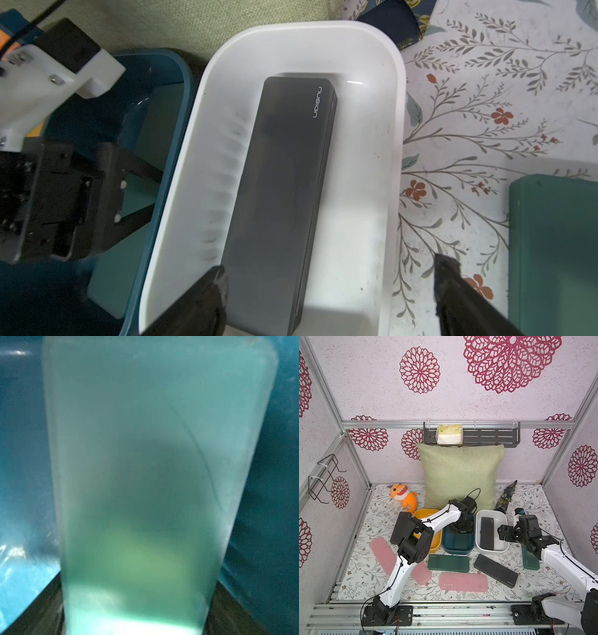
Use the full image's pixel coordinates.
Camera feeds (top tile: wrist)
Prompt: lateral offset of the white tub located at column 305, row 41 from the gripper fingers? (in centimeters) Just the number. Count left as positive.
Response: 2.2

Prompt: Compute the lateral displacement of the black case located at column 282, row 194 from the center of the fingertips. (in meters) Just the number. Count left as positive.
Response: 0.041

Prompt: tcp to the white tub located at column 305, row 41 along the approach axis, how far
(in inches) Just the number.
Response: 6.0

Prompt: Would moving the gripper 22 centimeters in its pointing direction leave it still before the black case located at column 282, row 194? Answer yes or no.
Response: No.

